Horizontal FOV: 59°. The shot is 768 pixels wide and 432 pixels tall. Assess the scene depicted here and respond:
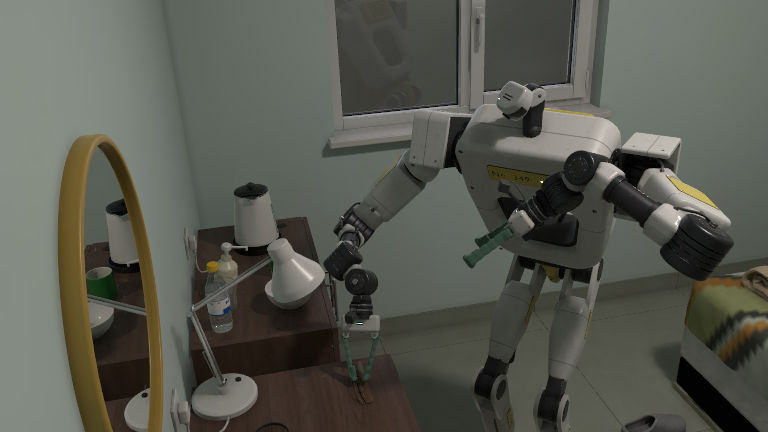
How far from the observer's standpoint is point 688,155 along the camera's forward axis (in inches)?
128.67

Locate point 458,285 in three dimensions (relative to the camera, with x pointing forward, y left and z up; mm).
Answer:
(3287, -359, -335)

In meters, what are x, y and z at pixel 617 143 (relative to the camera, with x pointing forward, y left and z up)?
(1.711, -0.586, 0.182)

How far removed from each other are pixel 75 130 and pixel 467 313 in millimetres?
2576

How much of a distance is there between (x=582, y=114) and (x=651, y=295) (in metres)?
2.065

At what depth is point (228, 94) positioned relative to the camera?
267.8 centimetres

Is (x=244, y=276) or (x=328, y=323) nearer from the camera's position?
(x=244, y=276)

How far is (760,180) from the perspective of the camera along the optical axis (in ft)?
11.236

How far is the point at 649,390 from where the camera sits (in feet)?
9.427

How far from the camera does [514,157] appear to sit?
1.739 m

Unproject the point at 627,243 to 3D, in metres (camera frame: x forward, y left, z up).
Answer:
(3.405, -1.217, -0.137)

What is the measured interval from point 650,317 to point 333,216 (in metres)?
1.654

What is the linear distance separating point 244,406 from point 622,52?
2218 mm

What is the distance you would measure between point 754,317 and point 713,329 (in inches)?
7.34

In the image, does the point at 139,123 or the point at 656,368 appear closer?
the point at 139,123

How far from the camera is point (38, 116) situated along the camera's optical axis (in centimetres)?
83.6

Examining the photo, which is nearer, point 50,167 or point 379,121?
point 50,167

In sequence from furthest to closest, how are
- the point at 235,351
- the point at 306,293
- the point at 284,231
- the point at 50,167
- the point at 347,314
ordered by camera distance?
1. the point at 284,231
2. the point at 235,351
3. the point at 347,314
4. the point at 306,293
5. the point at 50,167

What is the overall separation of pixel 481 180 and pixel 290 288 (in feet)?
2.077

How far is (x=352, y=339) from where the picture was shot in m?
3.270

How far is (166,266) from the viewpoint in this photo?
5.726 ft

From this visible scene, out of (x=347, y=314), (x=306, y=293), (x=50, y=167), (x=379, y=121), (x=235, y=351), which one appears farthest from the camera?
(x=379, y=121)

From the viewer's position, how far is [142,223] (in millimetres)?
1316
